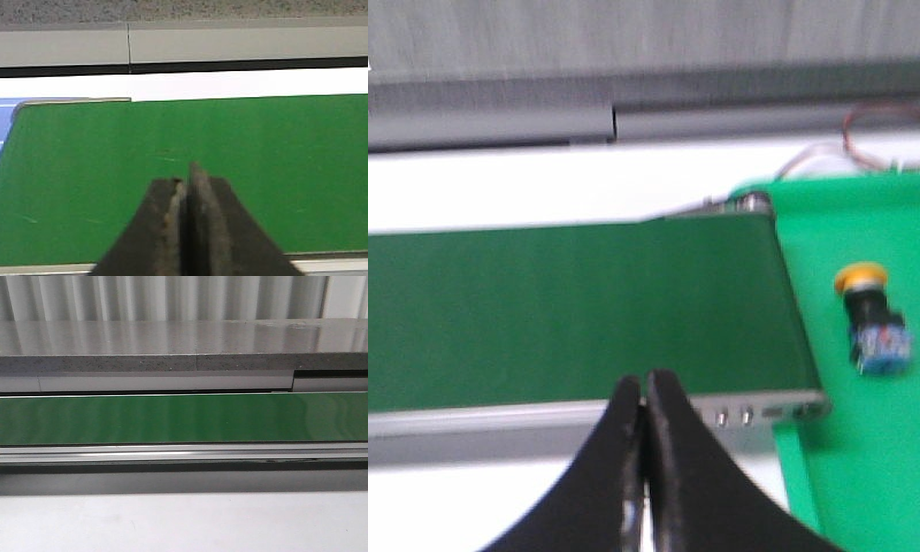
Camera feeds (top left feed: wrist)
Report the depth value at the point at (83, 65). 58.8 cm, roughly.
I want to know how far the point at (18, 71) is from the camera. Somewhere near 58.8 cm.
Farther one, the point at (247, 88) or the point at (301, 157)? The point at (247, 88), I'd say.
